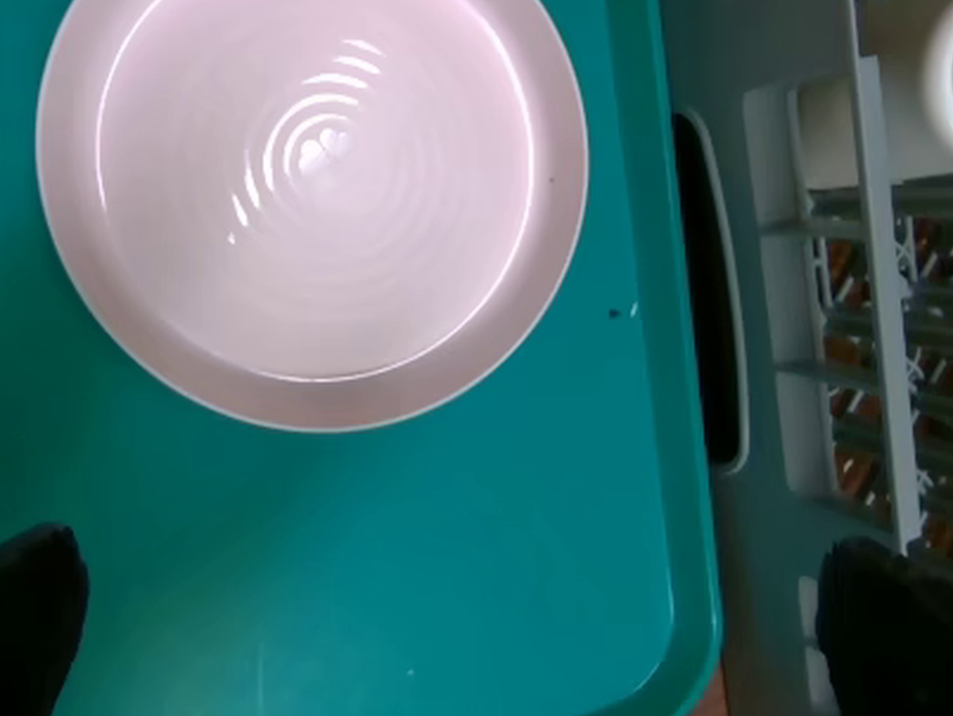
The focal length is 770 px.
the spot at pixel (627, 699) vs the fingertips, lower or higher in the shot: lower
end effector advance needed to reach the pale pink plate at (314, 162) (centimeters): 19.7
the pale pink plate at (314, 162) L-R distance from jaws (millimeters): left by 50
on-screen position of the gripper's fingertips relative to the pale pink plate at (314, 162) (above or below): below
